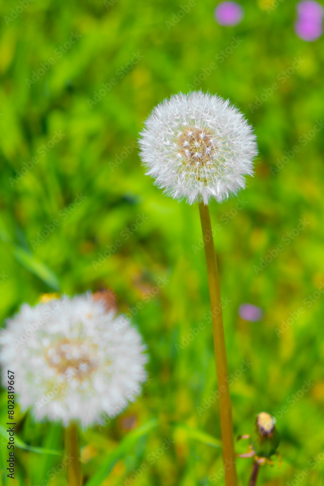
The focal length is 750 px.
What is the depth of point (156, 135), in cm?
29.2
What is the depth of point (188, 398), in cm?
41.8
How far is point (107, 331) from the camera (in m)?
0.288
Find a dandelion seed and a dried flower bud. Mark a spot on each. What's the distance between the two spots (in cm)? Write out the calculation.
Dandelion seed: pixel (197, 147), depth: about 28.3 cm
Dried flower bud: pixel (264, 435), depth: about 29.5 cm
Offset in the image plane: about 11.4 cm
Depth offset = 29.5 - 28.3 = 1.2 cm
Distance = sqrt(offset in the image plane^2 + depth offset^2) = sqrt(11.4^2 + 1.2^2) = 11.5 cm
